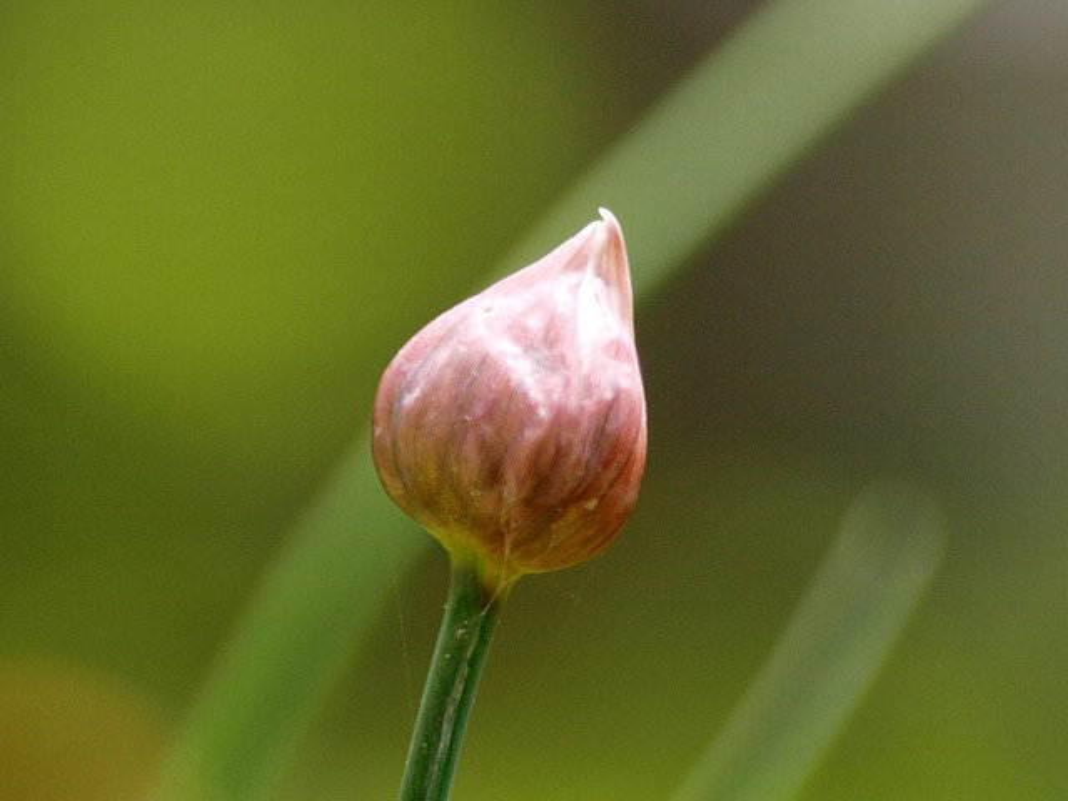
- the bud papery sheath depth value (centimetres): 8.9
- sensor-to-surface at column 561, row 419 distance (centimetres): 8.9
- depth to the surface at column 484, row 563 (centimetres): 9.4
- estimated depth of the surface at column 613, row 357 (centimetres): 9.2
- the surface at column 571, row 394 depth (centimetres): 9.0
